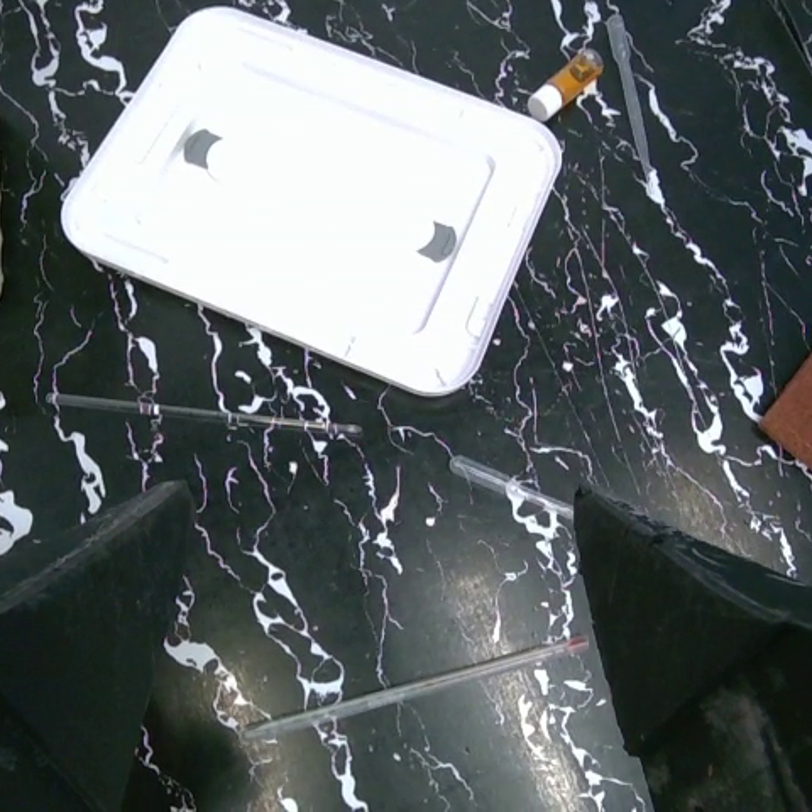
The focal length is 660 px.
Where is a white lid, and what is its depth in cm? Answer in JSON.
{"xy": [349, 212], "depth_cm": 45.2}
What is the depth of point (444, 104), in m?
0.465
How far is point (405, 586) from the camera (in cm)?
39.1
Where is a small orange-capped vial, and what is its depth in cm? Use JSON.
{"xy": [582, 68], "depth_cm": 48.9}
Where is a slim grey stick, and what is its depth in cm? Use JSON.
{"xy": [406, 692], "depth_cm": 37.4}
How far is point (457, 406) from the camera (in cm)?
42.2
